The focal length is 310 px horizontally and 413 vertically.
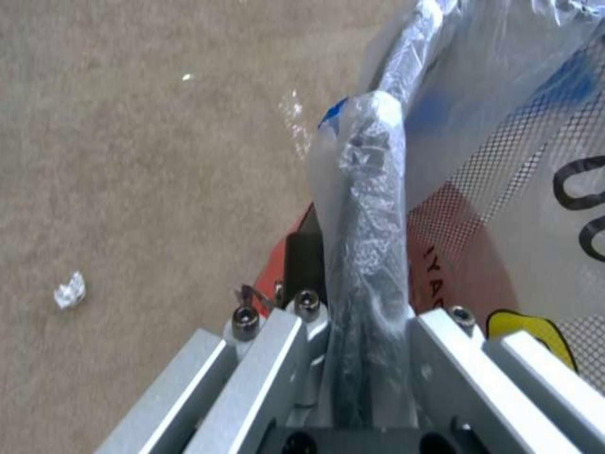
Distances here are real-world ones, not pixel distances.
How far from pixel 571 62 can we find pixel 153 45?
1.812 feet

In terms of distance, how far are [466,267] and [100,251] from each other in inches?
16.21

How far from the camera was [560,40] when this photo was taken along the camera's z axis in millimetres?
145

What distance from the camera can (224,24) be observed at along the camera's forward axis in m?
0.577

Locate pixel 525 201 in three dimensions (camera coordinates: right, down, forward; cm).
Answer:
(14.1, -1.2, 19.4)

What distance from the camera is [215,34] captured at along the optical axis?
562 millimetres

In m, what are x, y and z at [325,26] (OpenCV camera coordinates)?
(0.048, -0.323, 0.662)

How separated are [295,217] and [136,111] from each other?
0.271 metres

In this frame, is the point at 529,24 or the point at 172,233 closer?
the point at 529,24

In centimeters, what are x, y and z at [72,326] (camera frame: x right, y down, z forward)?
(-26.8, 8.7, 35.6)

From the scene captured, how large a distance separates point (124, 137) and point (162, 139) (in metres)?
0.052

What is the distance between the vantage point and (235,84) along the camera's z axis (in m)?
0.540

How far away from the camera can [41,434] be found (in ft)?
1.048

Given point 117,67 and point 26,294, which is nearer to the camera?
point 26,294

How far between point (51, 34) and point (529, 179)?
62.0cm

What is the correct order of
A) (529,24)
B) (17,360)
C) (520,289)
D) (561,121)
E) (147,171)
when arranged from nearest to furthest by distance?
(529,24), (561,121), (520,289), (17,360), (147,171)

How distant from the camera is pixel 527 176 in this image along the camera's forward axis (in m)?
0.190

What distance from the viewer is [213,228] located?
446 millimetres

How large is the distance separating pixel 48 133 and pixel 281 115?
34.0 centimetres

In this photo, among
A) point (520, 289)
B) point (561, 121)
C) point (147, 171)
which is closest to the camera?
point (561, 121)

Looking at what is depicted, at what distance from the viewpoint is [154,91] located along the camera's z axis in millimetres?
487

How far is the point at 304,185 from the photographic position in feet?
1.697
